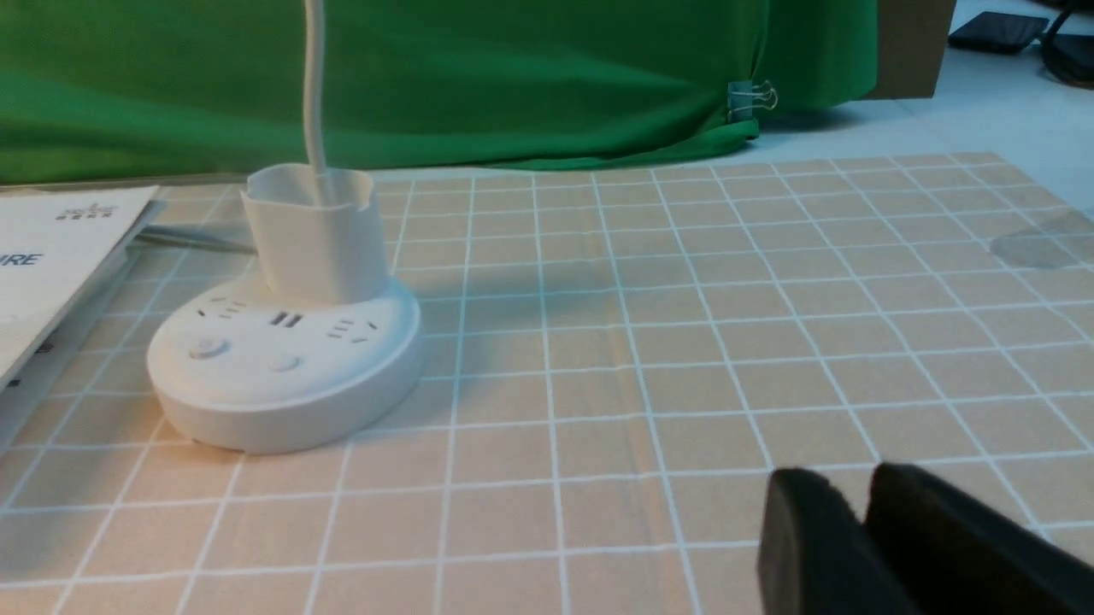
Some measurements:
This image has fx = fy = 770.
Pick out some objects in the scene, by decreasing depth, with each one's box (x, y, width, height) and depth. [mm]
1. black electronic device: [949, 12, 101, 43]; 895 mm
2. brown box: [865, 0, 91, 99]; 710 mm
3. metal binder clip: [727, 80, 52, 44]; 632 mm
4. green cloth: [0, 0, 876, 183]; 604 mm
5. white paper booklet: [0, 186, 157, 200]; 449 mm
6. white round lamp base: [147, 274, 276, 180]; 364 mm

